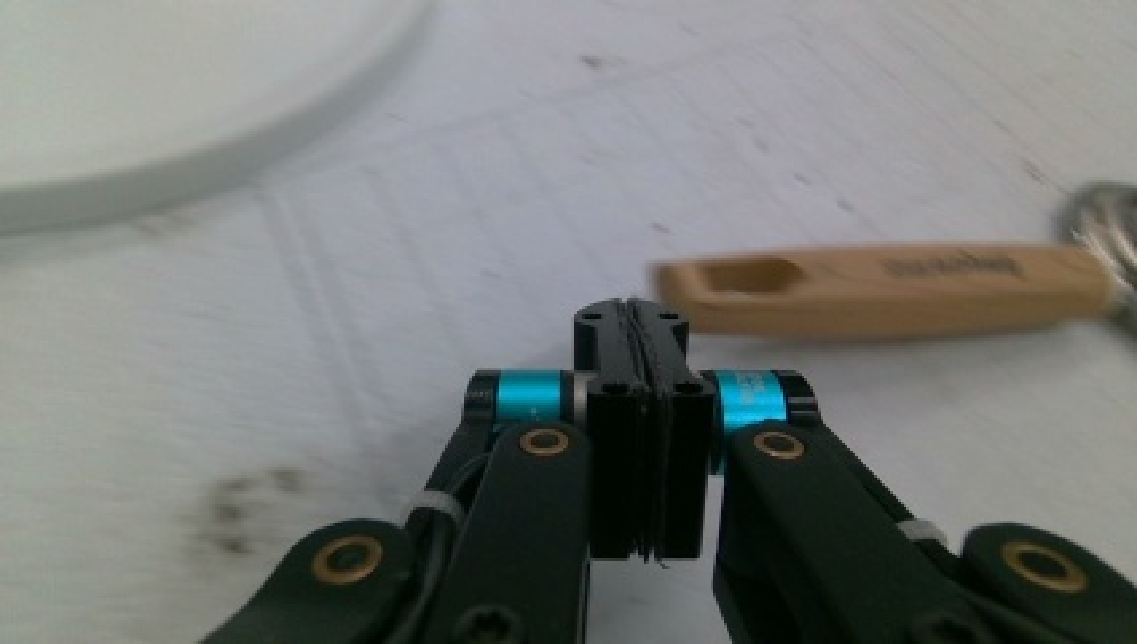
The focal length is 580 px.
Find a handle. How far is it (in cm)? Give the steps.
Position in the image: (886, 285)
Edge pixels: (884, 245), (884, 339)
Size in the image = 339 − 245 = 94 px
Actual size ≈ 2.2 cm
Distance from the camera = focal length × actual size ÷ size in the image = 580 × 2.2 ÷ 94 = 13.6 cm
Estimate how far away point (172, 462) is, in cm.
11.3
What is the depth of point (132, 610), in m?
0.100
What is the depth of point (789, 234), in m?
0.162
